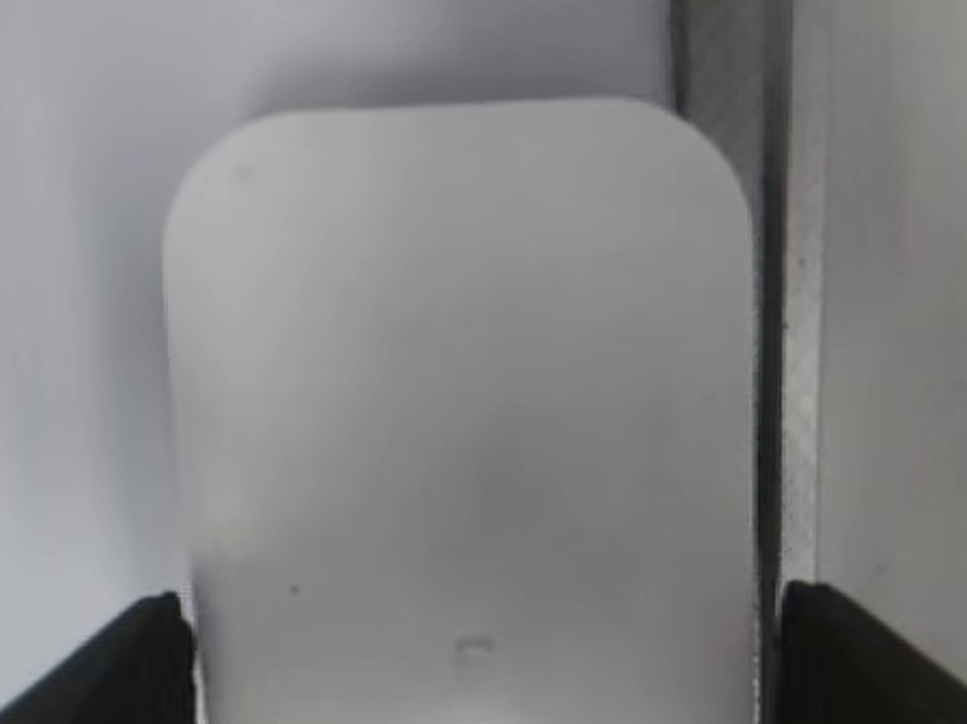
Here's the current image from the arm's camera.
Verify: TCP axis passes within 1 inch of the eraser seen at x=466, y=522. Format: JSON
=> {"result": true}
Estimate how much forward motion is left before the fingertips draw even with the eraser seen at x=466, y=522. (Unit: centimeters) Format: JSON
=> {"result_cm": 0.6}
